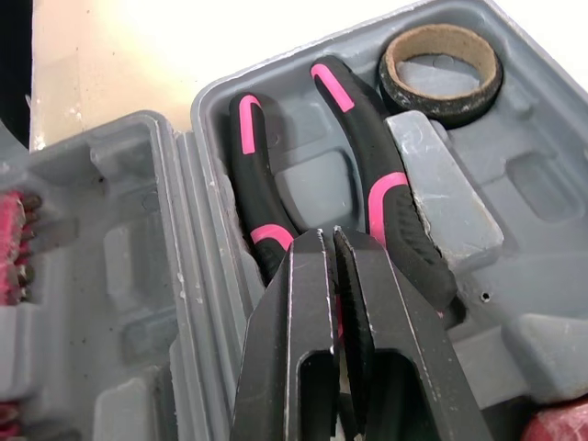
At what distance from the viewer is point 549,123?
10.8 cm

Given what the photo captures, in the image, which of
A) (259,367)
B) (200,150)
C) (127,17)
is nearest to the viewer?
(259,367)

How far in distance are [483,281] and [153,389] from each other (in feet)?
0.301

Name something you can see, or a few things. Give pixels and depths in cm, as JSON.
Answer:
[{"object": "pliers", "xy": [357, 139], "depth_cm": 11.6}, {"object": "tape roll", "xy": [441, 106], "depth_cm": 11.6}]

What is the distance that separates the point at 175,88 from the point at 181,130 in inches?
1.03

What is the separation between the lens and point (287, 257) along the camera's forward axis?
0.262ft

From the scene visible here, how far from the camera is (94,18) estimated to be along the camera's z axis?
0.675 ft

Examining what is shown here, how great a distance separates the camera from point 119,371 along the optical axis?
10.5 cm

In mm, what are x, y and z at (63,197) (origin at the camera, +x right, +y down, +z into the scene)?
(-90, -9, 138)

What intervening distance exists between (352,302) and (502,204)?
65 millimetres

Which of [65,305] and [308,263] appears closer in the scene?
[308,263]

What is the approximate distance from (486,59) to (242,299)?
0.112 m

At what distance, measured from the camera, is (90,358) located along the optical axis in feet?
0.357

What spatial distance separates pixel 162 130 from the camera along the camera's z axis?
0.402 ft

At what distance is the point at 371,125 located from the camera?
0.379 feet

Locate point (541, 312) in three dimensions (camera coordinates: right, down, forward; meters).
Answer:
(0.061, 0.023, 0.089)

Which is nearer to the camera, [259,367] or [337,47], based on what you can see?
[259,367]

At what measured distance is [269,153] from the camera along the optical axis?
12.8 centimetres
